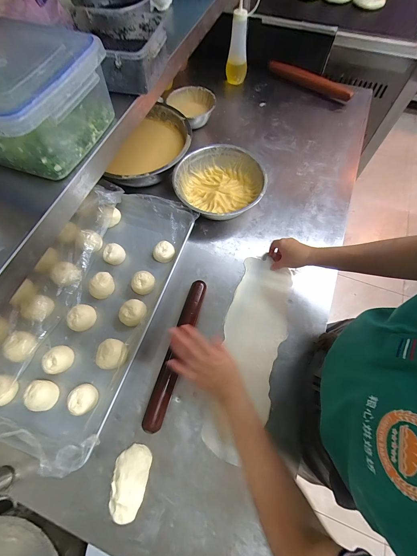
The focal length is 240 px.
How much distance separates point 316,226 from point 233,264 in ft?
0.878

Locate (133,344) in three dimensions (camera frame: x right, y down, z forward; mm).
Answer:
(-167, 147, 539)

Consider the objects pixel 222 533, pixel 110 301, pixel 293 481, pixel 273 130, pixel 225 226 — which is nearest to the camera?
pixel 293 481

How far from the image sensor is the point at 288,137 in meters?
0.820

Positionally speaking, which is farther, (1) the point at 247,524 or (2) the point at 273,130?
(2) the point at 273,130

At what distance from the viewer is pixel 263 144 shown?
817 mm

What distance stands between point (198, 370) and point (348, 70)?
1299 mm

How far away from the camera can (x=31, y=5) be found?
0.472 meters

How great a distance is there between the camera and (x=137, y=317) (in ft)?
1.803

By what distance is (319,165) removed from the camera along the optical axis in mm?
767

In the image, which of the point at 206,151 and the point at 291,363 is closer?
the point at 291,363

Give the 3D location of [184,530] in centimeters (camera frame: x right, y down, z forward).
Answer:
(-4.3, 44.6, 42.9)

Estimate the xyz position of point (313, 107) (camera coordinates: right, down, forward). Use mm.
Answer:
(388, -629, 889)

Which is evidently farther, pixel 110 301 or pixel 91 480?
pixel 110 301

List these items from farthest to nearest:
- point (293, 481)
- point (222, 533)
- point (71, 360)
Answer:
point (71, 360) > point (222, 533) > point (293, 481)

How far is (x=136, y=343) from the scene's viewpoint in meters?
0.540

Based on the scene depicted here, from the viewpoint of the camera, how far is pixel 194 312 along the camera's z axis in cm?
56.6

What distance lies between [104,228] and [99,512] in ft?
2.038

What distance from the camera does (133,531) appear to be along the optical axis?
0.429 metres

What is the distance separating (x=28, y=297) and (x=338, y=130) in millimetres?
1086

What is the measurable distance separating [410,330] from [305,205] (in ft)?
1.834

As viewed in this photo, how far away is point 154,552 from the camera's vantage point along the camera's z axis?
420mm

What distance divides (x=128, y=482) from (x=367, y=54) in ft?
5.060
